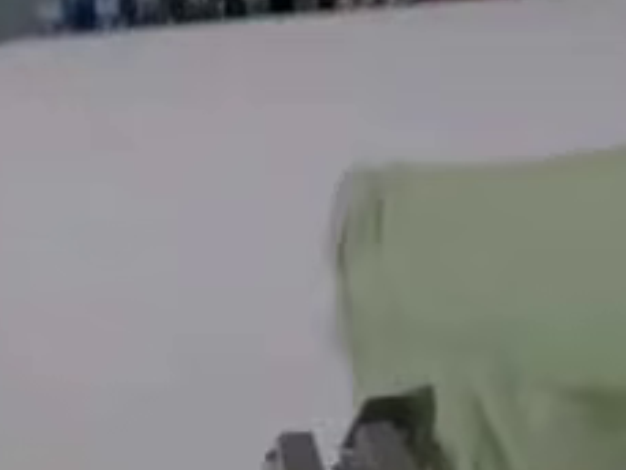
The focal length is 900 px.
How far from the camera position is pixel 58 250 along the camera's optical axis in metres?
0.485

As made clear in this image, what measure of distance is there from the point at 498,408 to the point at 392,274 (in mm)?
96

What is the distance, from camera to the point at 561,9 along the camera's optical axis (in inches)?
24.42

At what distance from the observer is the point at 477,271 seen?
421mm

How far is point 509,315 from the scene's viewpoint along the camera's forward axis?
39.5 cm

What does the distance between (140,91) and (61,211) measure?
4.90 inches

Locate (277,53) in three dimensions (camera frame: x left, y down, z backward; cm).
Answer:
(2.1, -12.3, -62.7)

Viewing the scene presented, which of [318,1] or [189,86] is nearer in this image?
[189,86]

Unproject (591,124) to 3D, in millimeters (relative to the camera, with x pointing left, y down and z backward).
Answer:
(-161, -64, -502)

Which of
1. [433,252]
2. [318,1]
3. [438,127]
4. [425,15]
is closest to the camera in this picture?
[433,252]

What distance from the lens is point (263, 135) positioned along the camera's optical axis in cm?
54.3

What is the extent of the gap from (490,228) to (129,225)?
0.605ft

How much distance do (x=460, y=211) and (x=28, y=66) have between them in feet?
1.120

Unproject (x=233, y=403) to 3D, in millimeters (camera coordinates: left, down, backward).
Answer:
(29, 67, -382)

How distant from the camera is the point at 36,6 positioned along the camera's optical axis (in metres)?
1.485

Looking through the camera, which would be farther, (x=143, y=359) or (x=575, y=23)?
(x=575, y=23)

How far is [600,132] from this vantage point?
0.493m

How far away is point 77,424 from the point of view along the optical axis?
389mm

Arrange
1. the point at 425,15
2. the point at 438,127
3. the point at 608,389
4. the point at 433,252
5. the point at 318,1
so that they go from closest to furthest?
the point at 608,389
the point at 433,252
the point at 438,127
the point at 425,15
the point at 318,1

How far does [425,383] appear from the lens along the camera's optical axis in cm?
37.2

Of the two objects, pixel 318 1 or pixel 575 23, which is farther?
pixel 318 1

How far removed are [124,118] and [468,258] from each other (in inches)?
9.99

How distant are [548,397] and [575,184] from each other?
0.146m
